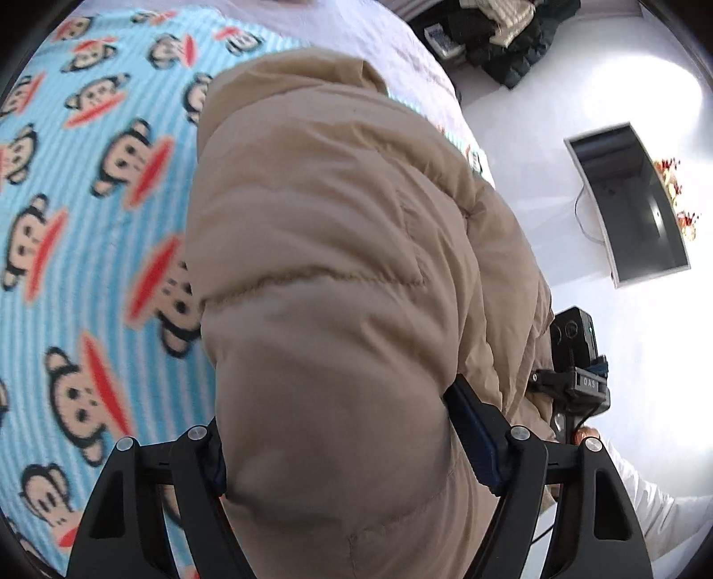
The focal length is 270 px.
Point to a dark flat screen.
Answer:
(632,205)

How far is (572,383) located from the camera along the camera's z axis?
0.164m

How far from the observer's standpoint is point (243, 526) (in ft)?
0.221

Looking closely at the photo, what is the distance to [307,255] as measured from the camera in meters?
0.080

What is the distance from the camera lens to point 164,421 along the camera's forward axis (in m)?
0.143

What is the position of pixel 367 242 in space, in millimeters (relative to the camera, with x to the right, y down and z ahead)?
(3, -19, 84)

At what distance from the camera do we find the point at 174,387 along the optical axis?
15.4 centimetres

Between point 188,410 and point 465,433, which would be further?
point 188,410

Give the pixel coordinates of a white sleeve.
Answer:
(650,503)

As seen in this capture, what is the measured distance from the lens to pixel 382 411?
7.7 cm

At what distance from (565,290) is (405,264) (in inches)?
51.01

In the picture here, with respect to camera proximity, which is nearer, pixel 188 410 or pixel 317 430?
pixel 317 430

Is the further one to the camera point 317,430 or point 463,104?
point 463,104

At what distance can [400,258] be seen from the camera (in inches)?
3.43

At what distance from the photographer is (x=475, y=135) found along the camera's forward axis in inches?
51.21

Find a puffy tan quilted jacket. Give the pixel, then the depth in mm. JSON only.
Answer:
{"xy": [338, 232], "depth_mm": 83}

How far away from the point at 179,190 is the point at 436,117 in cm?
59.9

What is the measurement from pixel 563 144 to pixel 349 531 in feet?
5.314

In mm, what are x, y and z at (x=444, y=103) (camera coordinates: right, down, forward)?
(242, -574, 603)

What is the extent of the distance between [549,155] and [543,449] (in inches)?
60.52
